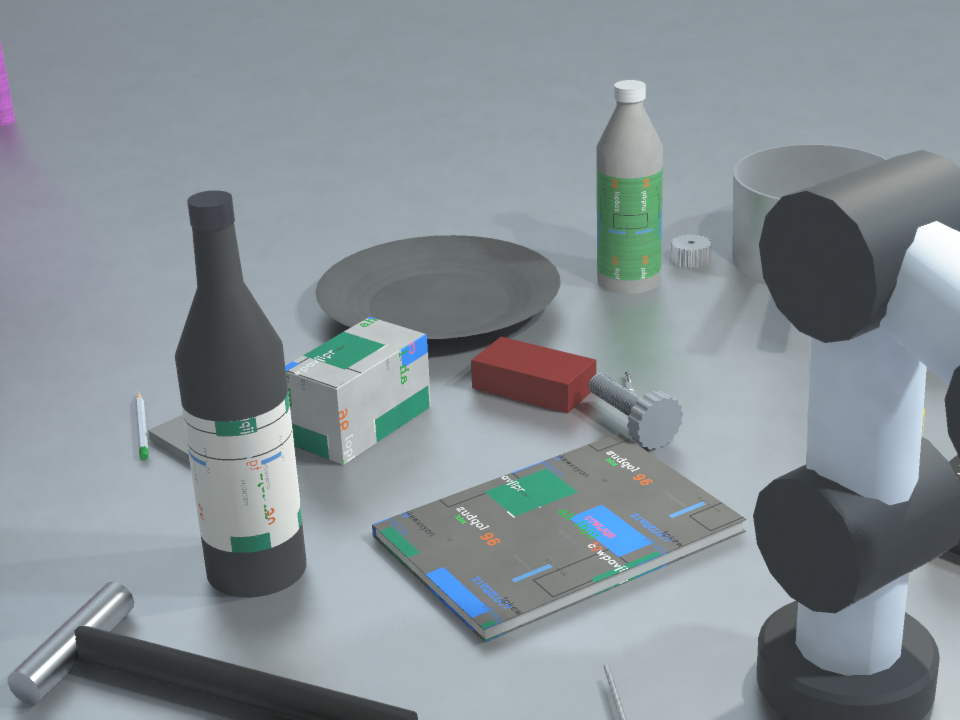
Of the plate at (440, 285) and the pencil at (141, 428), the one farther from the camera is the plate.
The photo places the point at (780, 590) at a depth of 116 centimeters.
Relative to the camera, the hammer at (178, 669) sits at a depth of 107 centimeters.
Between the bolt at (642, 414) and the point at (916, 107), the object deeper in the scene is the point at (916, 107).
The scene depth at the point at (167, 448) is 137 centimeters.
Comparing the point at (462, 129) with the point at (674, 541), the object at greater depth is the point at (462, 129).
From where the picture was taken, the point at (247, 331) is about 109 centimeters away.
